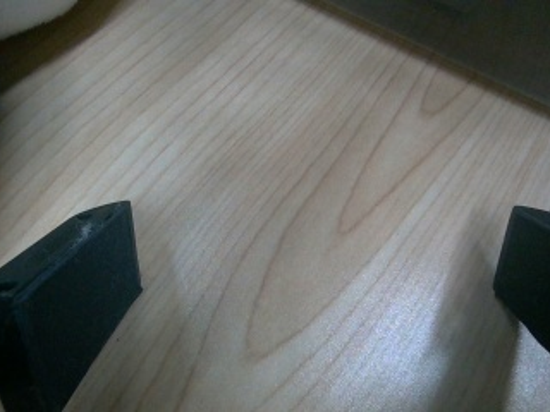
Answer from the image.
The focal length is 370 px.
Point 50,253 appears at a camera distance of 6.2 cm.
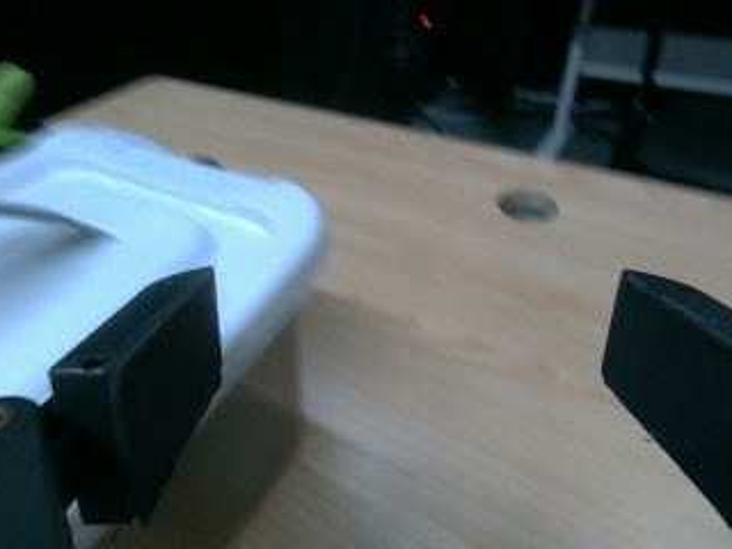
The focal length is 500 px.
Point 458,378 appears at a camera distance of 28.8 cm.
